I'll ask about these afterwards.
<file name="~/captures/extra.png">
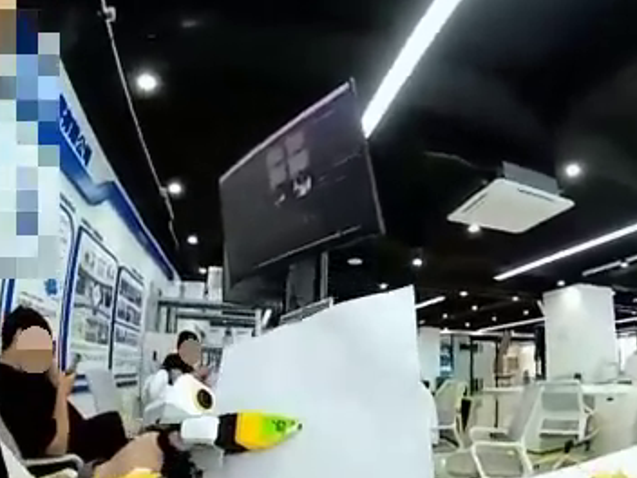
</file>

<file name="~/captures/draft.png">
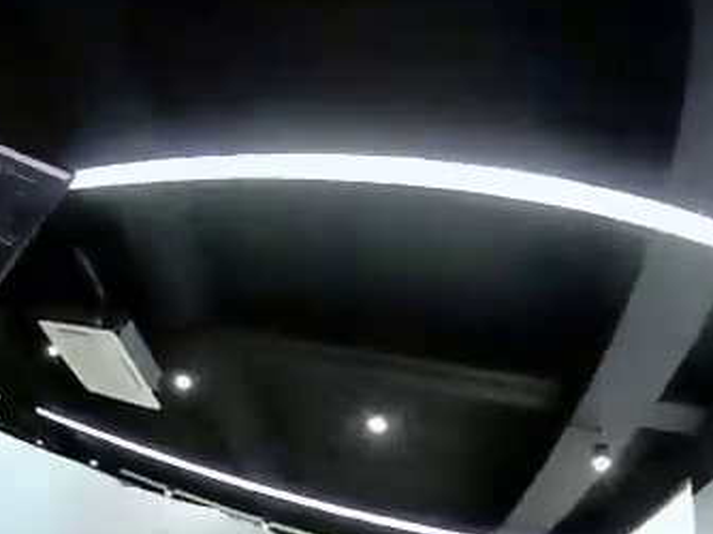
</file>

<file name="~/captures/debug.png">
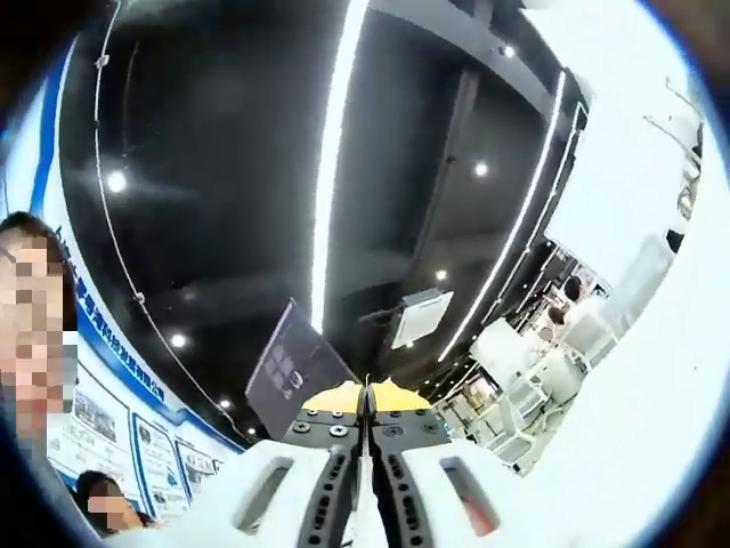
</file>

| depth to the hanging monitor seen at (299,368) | 0.72 m |
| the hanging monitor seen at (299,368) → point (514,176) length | 3.98 m |
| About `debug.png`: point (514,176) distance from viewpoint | 3.05 m |
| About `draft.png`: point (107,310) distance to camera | 3.13 m |
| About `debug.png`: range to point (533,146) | 2.80 m |
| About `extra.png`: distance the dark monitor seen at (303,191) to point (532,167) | 3.04 m |
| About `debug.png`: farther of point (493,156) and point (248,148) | point (493,156) |
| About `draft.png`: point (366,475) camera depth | 3.66 m |
